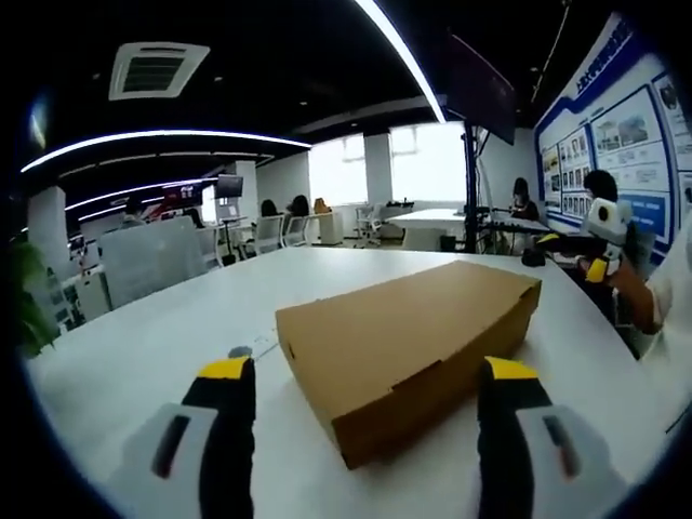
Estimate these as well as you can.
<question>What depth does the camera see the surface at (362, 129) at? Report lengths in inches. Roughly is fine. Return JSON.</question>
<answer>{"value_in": 185}</answer>
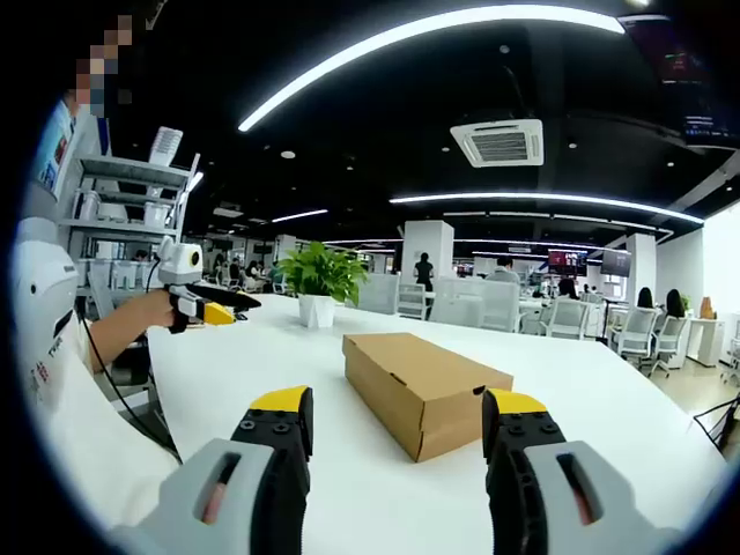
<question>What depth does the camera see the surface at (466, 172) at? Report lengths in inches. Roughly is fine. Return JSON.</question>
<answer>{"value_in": 128}</answer>
